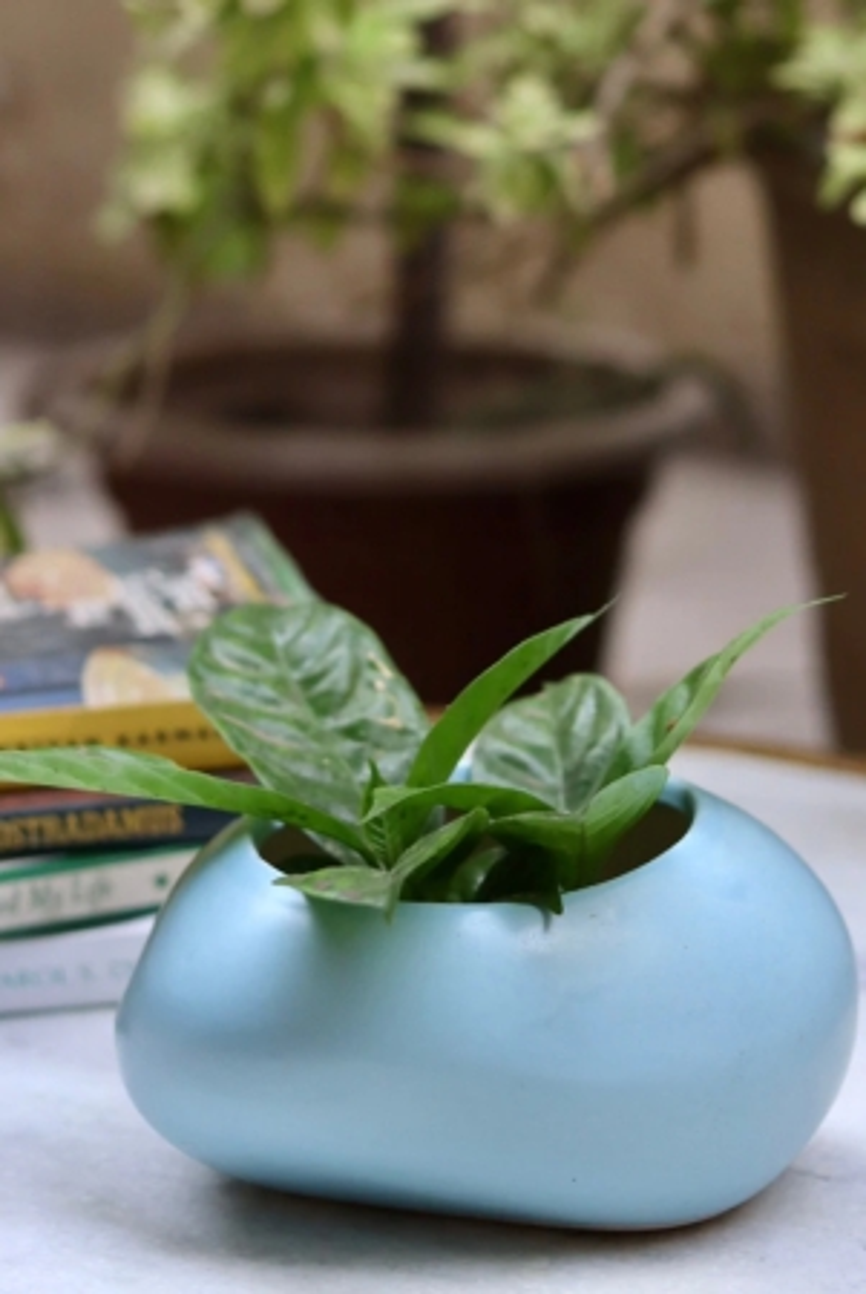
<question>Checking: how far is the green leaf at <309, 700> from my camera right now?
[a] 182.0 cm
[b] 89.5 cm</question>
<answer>[b] 89.5 cm</answer>
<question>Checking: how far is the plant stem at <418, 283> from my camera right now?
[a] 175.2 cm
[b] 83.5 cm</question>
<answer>[a] 175.2 cm</answer>
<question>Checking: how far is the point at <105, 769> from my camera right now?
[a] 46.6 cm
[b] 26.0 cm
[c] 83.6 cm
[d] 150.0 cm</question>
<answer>[c] 83.6 cm</answer>
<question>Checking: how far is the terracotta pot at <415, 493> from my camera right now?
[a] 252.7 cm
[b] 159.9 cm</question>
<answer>[b] 159.9 cm</answer>
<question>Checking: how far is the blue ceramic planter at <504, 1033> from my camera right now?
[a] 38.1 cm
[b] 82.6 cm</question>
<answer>[b] 82.6 cm</answer>
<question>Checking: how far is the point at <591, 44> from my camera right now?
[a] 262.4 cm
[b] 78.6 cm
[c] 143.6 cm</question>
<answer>[c] 143.6 cm</answer>
